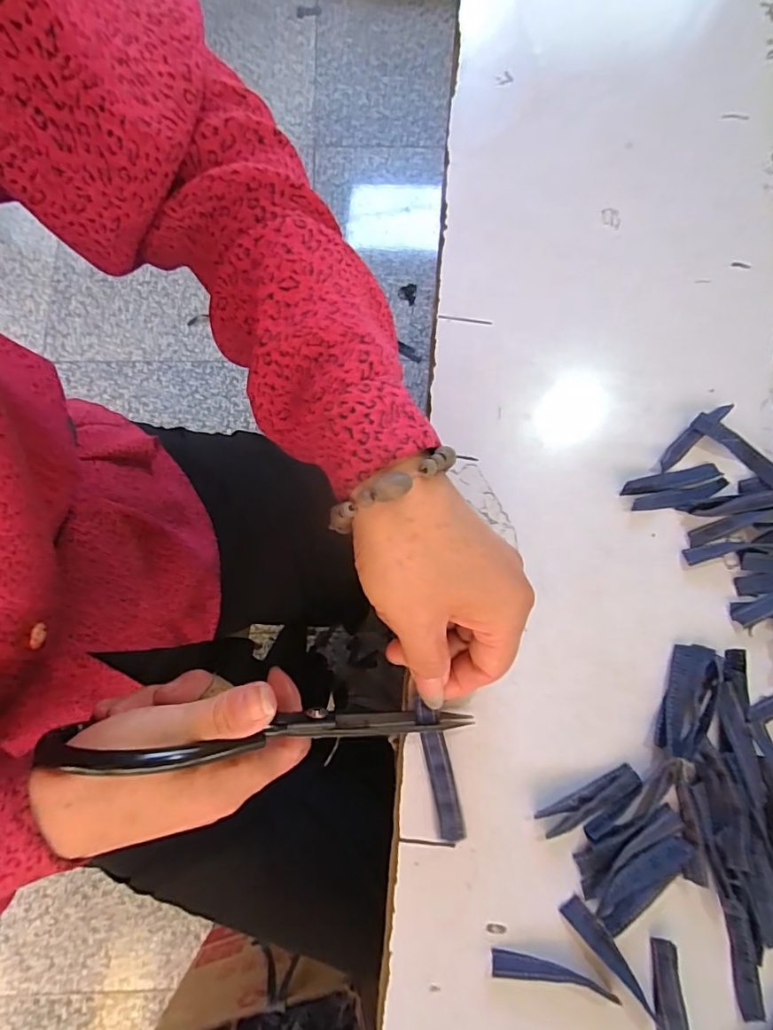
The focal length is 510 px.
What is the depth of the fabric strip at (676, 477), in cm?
29.6
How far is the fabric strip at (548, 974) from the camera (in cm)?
23.8
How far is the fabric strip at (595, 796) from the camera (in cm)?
25.6
